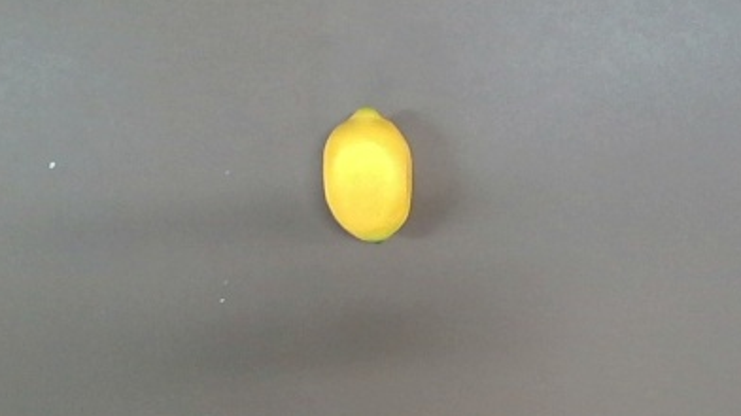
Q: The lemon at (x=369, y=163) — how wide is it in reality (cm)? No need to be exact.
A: approx. 6 centimetres
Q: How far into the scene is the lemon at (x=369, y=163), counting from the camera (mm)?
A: approx. 479 millimetres
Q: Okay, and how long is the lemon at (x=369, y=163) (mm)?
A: approx. 90 millimetres
